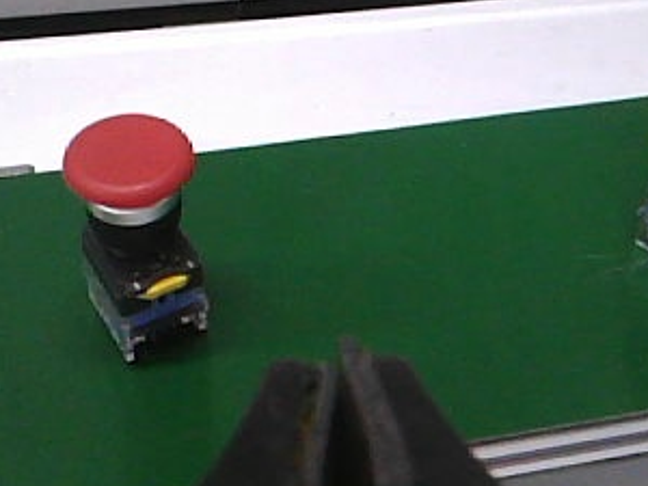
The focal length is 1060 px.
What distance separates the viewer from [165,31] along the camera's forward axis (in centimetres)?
58.6

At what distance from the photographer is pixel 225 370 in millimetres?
348

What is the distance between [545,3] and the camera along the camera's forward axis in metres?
0.61

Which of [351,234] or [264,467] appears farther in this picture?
[351,234]

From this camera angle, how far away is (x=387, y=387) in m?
0.11

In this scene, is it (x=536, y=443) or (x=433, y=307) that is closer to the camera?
(x=536, y=443)

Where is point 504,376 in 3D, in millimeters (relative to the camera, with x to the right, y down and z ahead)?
(59, 43, 348)

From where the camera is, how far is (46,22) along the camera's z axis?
58.2 centimetres

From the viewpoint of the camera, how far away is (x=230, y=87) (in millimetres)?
555

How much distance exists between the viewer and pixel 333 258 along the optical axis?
0.38 metres

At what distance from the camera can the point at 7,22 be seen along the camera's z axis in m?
0.58

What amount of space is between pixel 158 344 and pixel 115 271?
0.04 metres

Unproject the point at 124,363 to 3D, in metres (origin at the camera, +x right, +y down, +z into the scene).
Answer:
(-0.065, 0.039, 0.350)

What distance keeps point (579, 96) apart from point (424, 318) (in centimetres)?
24.0

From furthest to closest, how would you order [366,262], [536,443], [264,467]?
[366,262] → [536,443] → [264,467]

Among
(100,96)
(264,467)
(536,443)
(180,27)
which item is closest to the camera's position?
(264,467)

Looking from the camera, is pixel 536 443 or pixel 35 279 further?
pixel 35 279

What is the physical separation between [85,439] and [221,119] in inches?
9.50

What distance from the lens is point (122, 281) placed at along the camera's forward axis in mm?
324

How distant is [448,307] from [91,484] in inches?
5.18

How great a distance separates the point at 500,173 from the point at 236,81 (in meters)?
0.19

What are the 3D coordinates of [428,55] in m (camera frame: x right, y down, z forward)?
(0.058, -0.104, 0.578)

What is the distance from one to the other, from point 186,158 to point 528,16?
1.162ft
